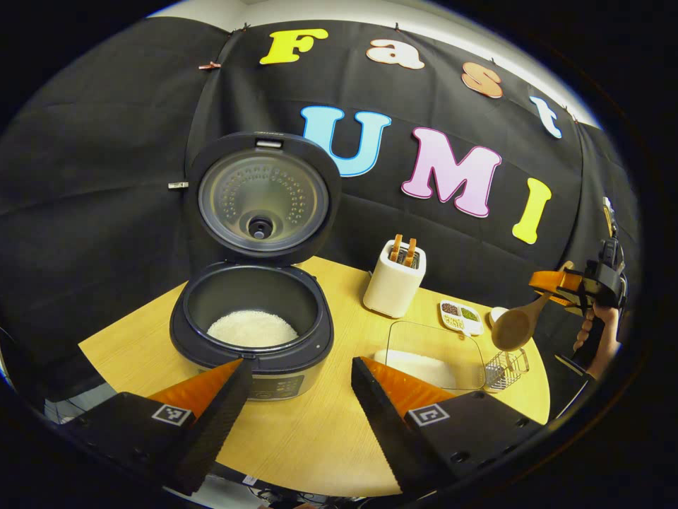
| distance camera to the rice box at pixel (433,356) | 44 centimetres. |
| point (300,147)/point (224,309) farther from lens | Point (224,309). |
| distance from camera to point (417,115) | 62 centimetres. |
